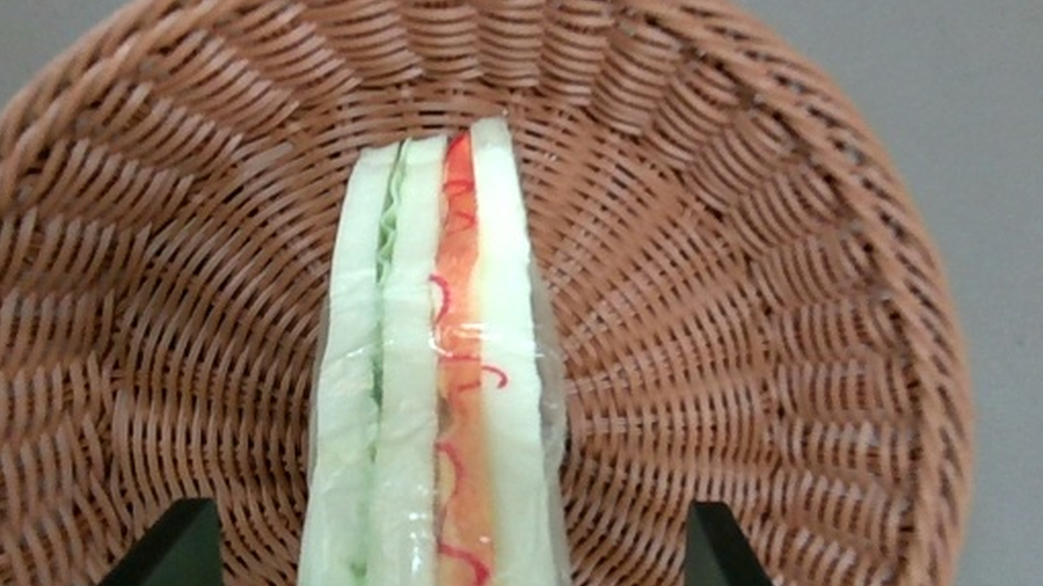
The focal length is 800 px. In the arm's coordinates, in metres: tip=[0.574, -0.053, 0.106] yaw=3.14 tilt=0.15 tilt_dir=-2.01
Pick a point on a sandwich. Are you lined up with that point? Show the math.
Sandwich: at (441, 435)
Going straight down, the gripper lands at: (458, 515)
Error right in the image ≈ -0.003 m
Error up in the image ≈ 0.017 m
Image right, in the arm's axes = (cos(yaw), sin(yaw)) = (cos(3.14), sin(3.14)) = (-1.000, 0.002)
Image up, in the arm's axes = (-sin(yaw), cos(yaw)) = (-0.002, -1.000)
Move = error right × image right + error up × image up = -0.003 × (-1.000, 0.002) + 0.017 × (-0.002, -1.000) = (0.003, -0.017) m
Goal = tip + move = (0.574, -0.053) + (0.003, -0.017) = (0.577, -0.070) m
Distance to move = √(0.003² + (-0.017)²) = 0.017 m
Lined up (within 0.02 m)? 0.017 < 0.02, so yes
